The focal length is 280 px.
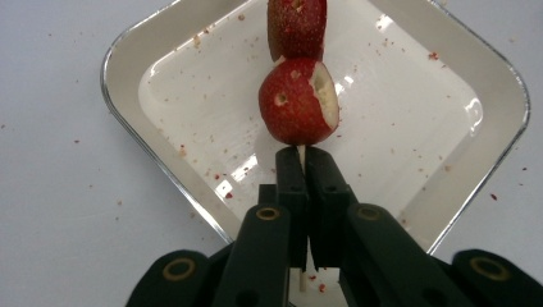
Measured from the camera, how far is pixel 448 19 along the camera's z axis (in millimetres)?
137

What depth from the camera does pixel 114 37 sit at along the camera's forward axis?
0.139 metres

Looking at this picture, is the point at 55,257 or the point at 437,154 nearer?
the point at 55,257

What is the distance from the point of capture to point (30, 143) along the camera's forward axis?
0.393 ft

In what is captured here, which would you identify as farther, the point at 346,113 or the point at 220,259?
the point at 346,113

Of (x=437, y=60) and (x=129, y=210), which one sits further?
(x=437, y=60)

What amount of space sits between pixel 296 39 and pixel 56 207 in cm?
11.5

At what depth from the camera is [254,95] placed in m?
0.132

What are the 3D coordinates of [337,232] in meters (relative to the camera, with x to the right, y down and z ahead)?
(0.018, 0.022, 0.075)

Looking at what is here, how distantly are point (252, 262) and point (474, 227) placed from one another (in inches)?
4.72

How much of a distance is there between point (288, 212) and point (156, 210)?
2.73 inches

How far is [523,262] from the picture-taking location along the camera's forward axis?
12.2cm

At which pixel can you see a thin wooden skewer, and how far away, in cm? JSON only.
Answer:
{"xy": [301, 151], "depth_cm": 9.7}

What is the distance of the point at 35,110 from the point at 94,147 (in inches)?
1.31

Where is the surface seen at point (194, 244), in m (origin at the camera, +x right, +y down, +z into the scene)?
(-0.031, 0.038, 0.113)

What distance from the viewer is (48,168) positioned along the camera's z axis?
11.7cm

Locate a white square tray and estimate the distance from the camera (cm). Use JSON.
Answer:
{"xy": [448, 128], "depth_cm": 13.6}

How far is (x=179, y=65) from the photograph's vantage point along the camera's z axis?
134 millimetres

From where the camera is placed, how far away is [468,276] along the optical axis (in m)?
0.053
